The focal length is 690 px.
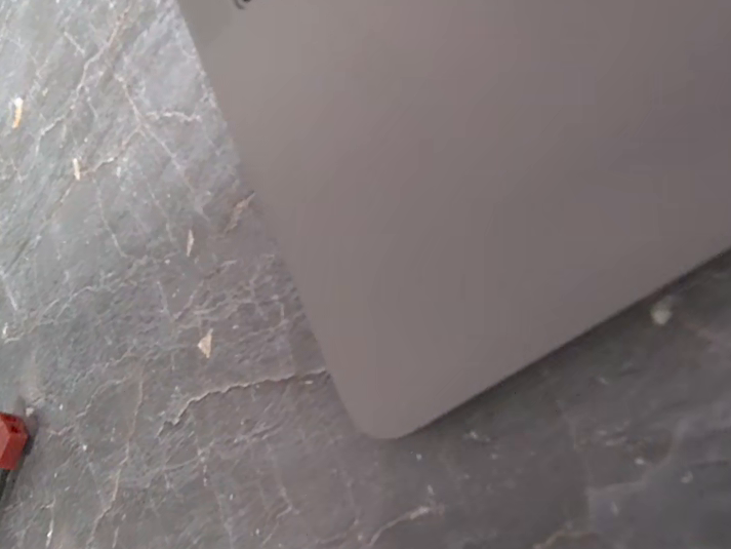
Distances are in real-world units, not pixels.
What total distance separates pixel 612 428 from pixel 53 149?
0.166 meters

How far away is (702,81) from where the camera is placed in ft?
0.369

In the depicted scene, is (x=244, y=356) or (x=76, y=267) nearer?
(x=244, y=356)

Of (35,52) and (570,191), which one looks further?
(35,52)

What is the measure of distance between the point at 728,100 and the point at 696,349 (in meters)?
0.034

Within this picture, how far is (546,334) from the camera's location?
12.0cm

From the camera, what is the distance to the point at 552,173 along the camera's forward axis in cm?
12.2

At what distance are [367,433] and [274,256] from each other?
0.042 meters

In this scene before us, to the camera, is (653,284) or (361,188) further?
(361,188)

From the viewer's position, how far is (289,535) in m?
0.141

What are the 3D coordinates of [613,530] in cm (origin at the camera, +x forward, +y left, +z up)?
(11.1, -3.8, -3.8)

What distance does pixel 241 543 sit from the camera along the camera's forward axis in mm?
147

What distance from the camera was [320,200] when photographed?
14.6cm

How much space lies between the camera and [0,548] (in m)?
0.194

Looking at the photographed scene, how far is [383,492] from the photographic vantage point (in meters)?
0.131

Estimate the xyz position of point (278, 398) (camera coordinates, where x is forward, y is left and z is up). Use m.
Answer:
(0.146, 0.019, -0.025)

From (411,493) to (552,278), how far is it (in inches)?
1.74

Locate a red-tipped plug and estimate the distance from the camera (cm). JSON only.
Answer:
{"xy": [10, 434], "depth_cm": 18.5}
